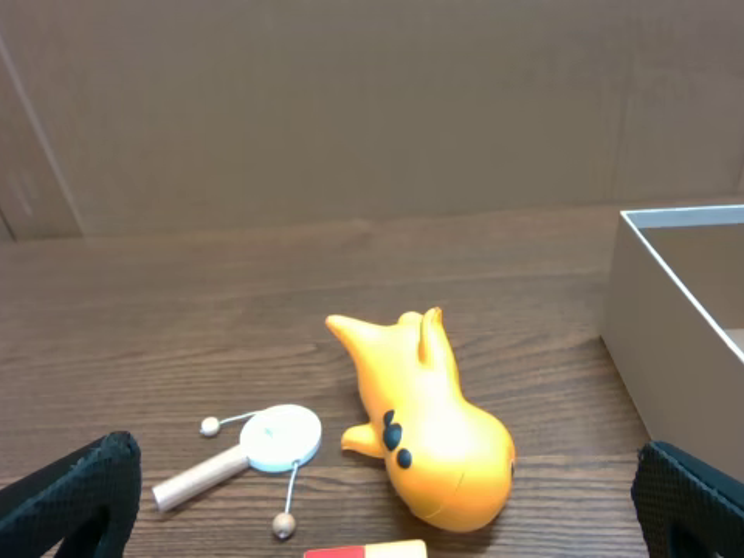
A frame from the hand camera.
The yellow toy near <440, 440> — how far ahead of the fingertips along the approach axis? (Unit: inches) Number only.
4.3

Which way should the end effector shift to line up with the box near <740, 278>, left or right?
right

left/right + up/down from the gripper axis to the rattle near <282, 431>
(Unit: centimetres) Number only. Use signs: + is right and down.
(-6.8, 14.9)

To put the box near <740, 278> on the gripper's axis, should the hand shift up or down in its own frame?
down

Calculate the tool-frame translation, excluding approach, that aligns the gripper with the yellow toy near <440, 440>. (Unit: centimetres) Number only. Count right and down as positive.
(2.3, 9.9)

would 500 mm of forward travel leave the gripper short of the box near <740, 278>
nope

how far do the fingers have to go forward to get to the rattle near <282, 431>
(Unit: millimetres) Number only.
168

